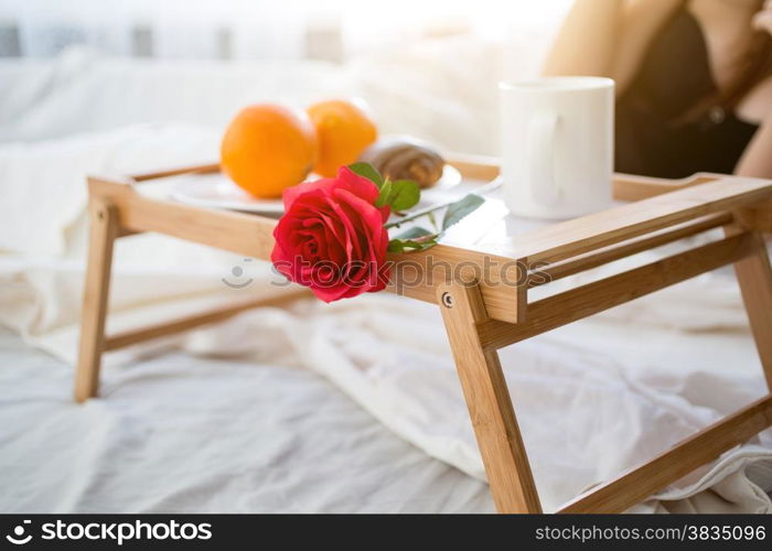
How wide is the orange fruit at (268, 149) where the fingers would close on it?
Options: 12 cm | 8 cm
Answer: 8 cm
Grasp planning: width of the tray leg at (489, 401)? No need to be exact.
Answer: 3 cm
Does the white ceramic mug fit in 10 cm of space side to side?
Options: Yes | No
Answer: Yes
